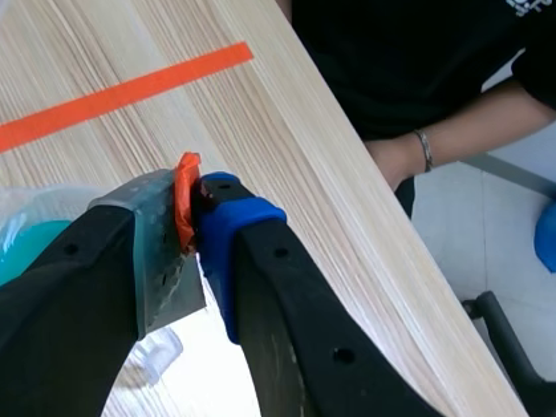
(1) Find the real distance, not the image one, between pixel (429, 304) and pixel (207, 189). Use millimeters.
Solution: Approx. 448mm
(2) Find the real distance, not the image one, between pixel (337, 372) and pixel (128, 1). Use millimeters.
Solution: Approx. 458mm
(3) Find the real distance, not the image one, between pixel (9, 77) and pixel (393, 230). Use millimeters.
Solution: Approx. 372mm
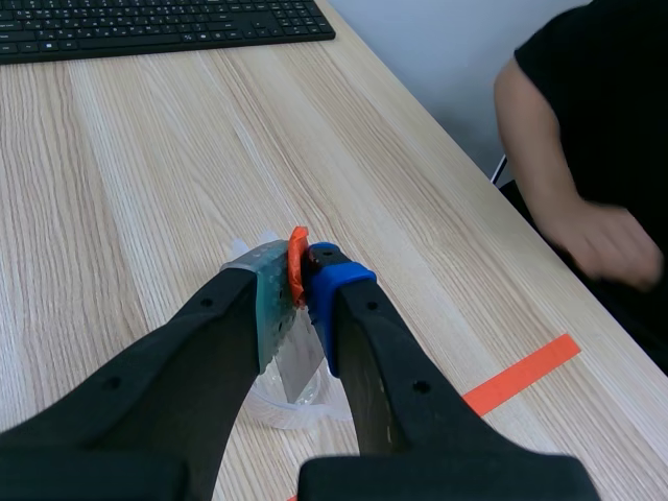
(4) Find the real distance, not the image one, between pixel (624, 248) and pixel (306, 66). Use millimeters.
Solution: Approx. 434mm
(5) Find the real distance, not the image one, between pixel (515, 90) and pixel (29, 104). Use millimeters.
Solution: Approx. 528mm
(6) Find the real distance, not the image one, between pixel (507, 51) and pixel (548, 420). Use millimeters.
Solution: Approx. 598mm
